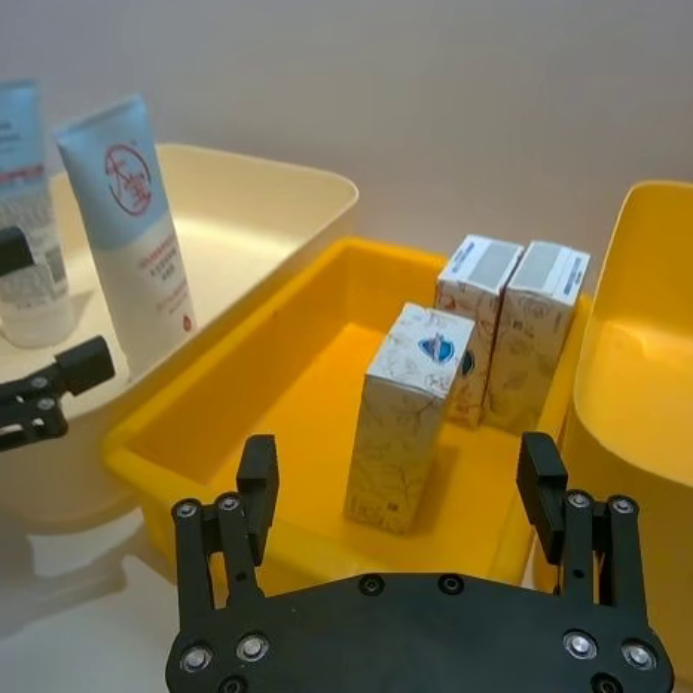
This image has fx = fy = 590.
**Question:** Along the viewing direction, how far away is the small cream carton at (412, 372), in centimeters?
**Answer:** Its depth is about 24.6cm.

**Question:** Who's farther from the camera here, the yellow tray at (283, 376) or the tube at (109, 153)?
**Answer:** The yellow tray is farther.

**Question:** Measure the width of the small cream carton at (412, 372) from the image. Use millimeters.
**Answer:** Roughly 35mm.

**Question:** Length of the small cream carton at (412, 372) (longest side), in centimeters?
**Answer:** Around 11.3cm long.

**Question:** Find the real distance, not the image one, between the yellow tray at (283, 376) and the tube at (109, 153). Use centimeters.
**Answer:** That's roughly 16.3cm.

